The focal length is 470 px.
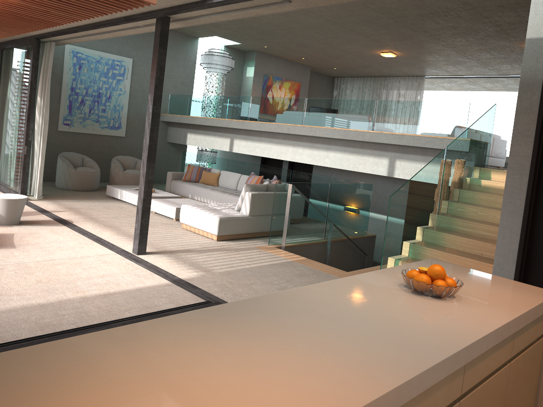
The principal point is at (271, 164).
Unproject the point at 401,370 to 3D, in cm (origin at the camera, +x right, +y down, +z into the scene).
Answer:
(43, 69, 156)

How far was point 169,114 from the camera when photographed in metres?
13.1

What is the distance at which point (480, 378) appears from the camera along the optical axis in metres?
2.05

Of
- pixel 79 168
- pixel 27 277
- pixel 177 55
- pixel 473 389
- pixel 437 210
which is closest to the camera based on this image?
pixel 473 389

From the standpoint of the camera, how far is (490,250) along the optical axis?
18.1 feet

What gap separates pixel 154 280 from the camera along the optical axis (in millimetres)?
4977

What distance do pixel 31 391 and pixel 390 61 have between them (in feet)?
45.3

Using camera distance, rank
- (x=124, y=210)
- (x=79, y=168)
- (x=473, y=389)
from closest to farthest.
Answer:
1. (x=473, y=389)
2. (x=124, y=210)
3. (x=79, y=168)

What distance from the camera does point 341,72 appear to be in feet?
55.4

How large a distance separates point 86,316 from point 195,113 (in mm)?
8787

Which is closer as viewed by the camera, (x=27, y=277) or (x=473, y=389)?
(x=473, y=389)

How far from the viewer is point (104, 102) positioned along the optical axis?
38.9 ft

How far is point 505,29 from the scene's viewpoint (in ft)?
30.3

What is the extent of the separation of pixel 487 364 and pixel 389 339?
24.6 inches

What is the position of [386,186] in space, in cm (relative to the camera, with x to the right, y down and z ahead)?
(251, 48, 1021)

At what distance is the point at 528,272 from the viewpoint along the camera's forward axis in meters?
4.21

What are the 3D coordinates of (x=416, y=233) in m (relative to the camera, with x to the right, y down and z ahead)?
(1.85, 0.88, 5.98)

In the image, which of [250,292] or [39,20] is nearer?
[250,292]

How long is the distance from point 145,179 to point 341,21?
20.5 ft

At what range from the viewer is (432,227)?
630cm

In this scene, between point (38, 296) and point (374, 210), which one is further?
point (374, 210)

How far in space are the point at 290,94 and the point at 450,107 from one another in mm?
8834

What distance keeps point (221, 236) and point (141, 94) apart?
269 inches
